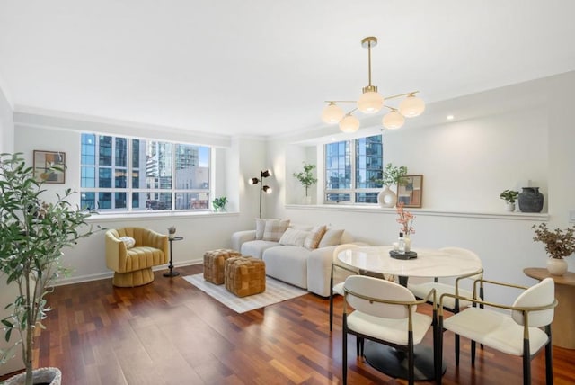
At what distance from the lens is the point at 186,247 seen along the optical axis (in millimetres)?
5527

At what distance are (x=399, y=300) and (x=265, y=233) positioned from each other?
12.3 feet

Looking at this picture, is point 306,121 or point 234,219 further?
point 234,219

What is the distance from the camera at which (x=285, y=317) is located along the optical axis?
128 inches

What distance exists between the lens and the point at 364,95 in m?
2.18

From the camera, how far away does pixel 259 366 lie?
2.33m

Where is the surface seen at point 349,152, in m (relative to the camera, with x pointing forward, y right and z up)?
(5.61, 1.15, 0.74)

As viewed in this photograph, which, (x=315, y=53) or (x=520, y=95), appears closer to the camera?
(x=315, y=53)

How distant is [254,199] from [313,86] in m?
3.41

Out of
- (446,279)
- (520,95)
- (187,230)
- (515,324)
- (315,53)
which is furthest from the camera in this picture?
(187,230)

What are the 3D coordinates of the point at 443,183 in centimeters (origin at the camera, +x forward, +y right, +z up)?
(410, 210, 12)

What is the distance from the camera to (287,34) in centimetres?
229

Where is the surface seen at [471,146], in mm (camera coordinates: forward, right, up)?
(3840, 2323, 585)

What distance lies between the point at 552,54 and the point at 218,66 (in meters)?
2.93

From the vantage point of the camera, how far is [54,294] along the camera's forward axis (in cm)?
400

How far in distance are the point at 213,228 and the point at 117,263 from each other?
1978 millimetres

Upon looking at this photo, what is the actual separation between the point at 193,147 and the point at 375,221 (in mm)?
4040

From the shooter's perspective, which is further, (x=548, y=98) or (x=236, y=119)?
(x=236, y=119)

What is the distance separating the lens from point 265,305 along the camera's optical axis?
3576 millimetres

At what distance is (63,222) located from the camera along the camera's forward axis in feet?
5.25

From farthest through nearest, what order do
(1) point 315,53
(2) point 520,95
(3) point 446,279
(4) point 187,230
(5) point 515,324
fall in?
(4) point 187,230
(3) point 446,279
(2) point 520,95
(1) point 315,53
(5) point 515,324

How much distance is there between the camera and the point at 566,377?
7.21 ft

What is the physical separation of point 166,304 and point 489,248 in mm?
3731
